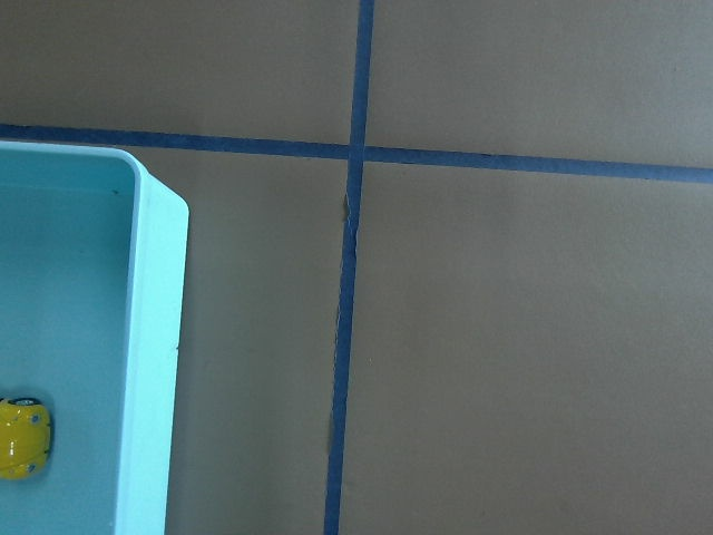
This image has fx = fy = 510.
Is the point at <447, 163> less than 200mm away from where the picture was taken? Write 1 for yes and 0 for no. -> 0
How much is the distance from the point at <420, 269> to the point at <447, 163>? [millimeters] No need to be exact. -> 76
I want to know how far the point at <478, 88> is from the point at <147, 215>. [millimeters] No need to be exact. -> 235
distance from camera to the point at <176, 55>? [millimeters] No need to be exact. -> 356
Distance of the point at <626, 422> relative to the point at <176, 55>? [millimeters] No need to be exact. -> 403
Does the point at <626, 422> lie farther from the camera than the point at <147, 215>? Write 1 for yes and 0 for no. -> 1
What's the depth of the point at <420, 269> in this frame? [millimeters] No need to be exact. -> 357
How far from the camera would you say the point at <478, 88> is? [millimeters] No need to be exact. -> 358
